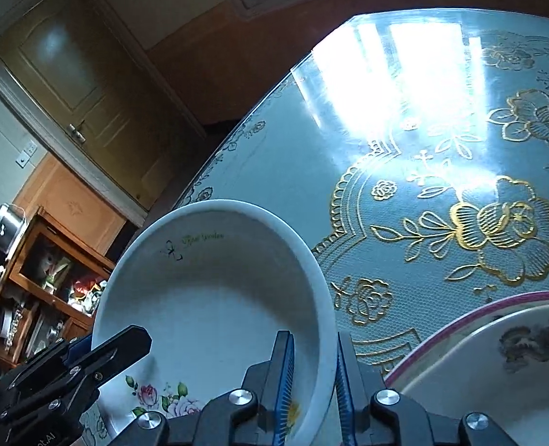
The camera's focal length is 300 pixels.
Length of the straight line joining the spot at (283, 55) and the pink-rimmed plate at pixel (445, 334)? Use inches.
68.3
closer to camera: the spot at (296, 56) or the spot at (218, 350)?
spot at (218, 350)
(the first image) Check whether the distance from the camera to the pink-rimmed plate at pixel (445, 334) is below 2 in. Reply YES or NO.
NO
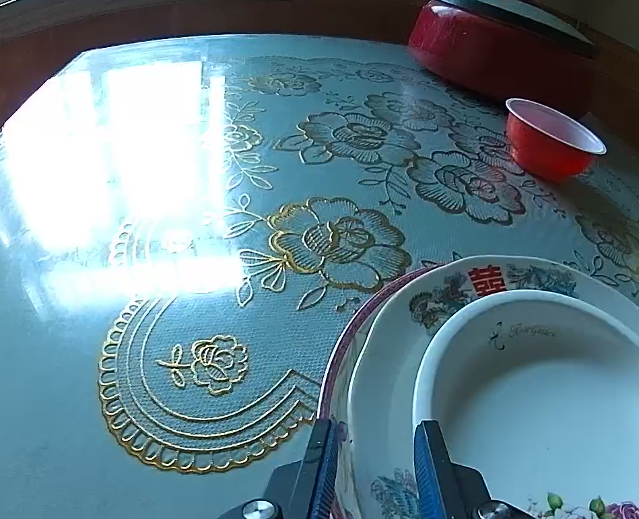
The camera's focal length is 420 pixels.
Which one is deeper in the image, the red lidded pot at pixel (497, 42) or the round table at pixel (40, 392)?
red lidded pot
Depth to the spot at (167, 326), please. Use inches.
7.9
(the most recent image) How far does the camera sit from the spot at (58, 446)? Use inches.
5.7
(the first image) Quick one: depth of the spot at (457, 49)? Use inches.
12.6
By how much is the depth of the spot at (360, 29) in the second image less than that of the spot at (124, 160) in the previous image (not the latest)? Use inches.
35.0
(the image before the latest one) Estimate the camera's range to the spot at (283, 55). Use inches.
59.7
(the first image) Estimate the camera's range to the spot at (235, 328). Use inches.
5.8
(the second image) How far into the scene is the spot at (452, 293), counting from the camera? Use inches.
6.9
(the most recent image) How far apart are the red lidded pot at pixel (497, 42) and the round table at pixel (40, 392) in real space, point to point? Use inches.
24.4
